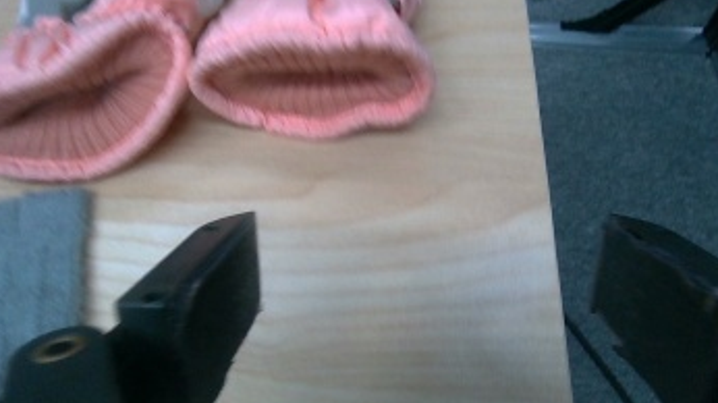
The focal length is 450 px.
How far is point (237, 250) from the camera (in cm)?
8.7
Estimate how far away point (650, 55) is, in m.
1.032
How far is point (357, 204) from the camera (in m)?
0.182
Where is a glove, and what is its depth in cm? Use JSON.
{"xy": [310, 69], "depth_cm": 17.6}
